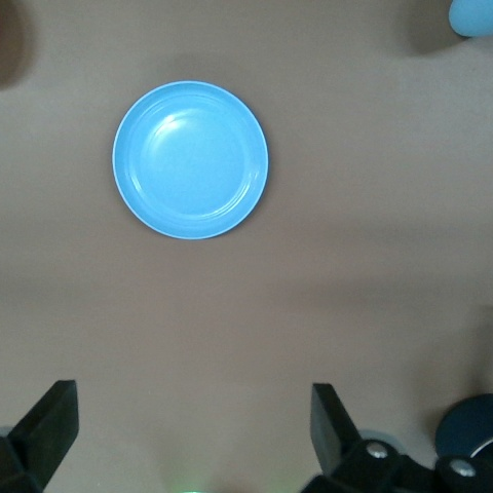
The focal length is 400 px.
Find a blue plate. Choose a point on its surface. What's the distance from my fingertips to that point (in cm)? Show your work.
Where the fingertips would meet: at (198, 392), depth ~ 16.4 cm
Blue plate: at (191, 148), depth ~ 51.8 cm
Forward = object depth - fingertip depth = 51.8 - 16.4 = 35.4 cm
Right of the fingertips ~ -3.2 cm
Down from the fingertips ~ -19.0 cm
Straight-line distance = sqrt(forward**2 + right**2 + down**2) = sqrt(35.4**2 + (-3.2)**2 + (-19.0)**2) = 40.3 cm
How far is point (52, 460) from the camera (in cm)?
12.8
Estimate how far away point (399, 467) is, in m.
0.10
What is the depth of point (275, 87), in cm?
50.3
